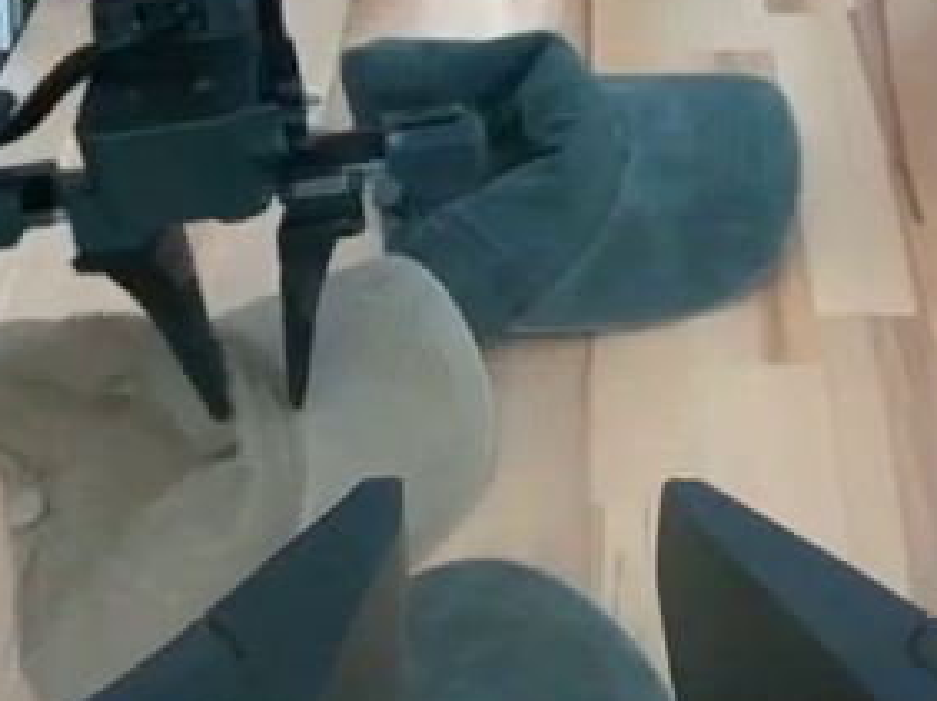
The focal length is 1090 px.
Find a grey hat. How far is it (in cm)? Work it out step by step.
Location: (623, 220)
Edges: (568, 45), (582, 331)
Size in the image = √((582 - 568)² + (331 - 45)²) = 286 px
True size ≈ 12.6 cm
Depth = focal length · true size / size in the image = 1090 · 12.6 / 286 = 48.0 cm
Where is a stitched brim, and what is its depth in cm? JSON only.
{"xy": [689, 247], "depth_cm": 45.0}
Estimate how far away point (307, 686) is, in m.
0.06
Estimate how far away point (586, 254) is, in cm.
44.0
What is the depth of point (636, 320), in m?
0.45
